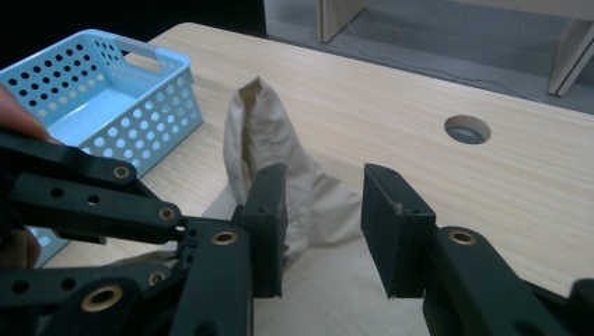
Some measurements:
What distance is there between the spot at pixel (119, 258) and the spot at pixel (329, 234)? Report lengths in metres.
0.195 m

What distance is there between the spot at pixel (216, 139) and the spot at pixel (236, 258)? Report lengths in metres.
0.329 m

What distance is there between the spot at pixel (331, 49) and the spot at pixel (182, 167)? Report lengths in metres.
1.648 m

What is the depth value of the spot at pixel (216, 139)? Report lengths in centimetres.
37.3 cm

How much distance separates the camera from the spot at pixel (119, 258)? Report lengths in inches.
11.0 in

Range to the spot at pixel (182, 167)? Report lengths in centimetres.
34.7 cm

